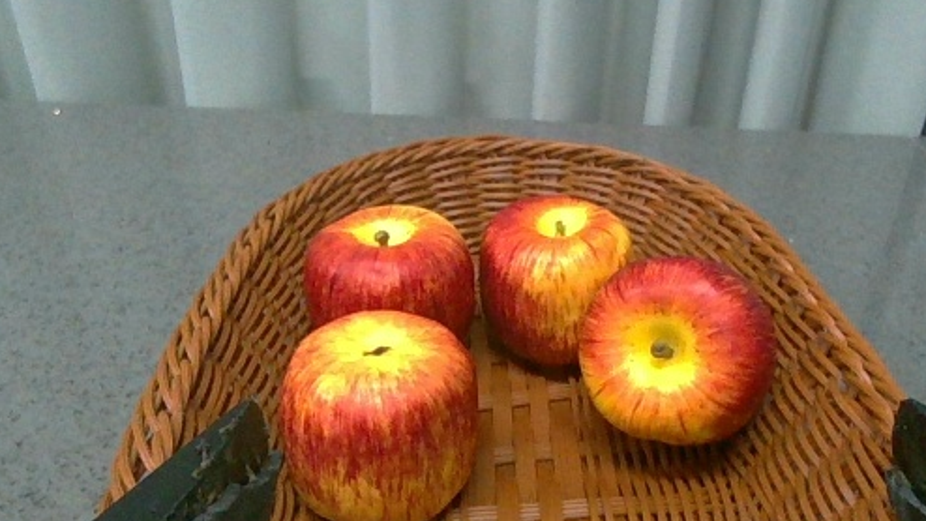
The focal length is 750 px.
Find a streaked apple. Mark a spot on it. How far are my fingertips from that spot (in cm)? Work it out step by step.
Where the fingertips would meet: at (565, 413), depth: about 10.2 cm
Streaked apple: at (677, 336), depth: about 26.0 cm
Forward = object depth - fingertip depth = 26.0 - 10.2 = 15.8 cm
Right of the fingertips: about 5.3 cm
Down from the fingertips: about 0.7 cm
Straight-line distance = sqrt(forward^2 + right^2 + down^2) = sqrt(15.8^2 + 5.3^2 + 0.7^2) = 16.7 cm
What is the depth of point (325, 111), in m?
0.667
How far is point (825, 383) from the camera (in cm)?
26.5
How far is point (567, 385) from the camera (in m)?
0.331
